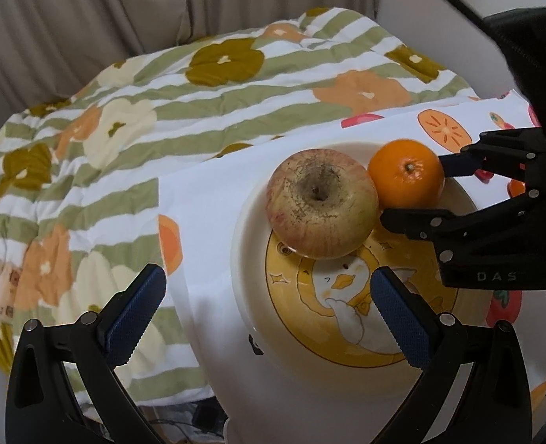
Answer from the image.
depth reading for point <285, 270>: 17 cm
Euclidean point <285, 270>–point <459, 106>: 37 cm
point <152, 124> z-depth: 53 cm
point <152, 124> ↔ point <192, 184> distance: 43 cm
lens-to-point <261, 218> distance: 17 cm
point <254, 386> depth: 14 cm
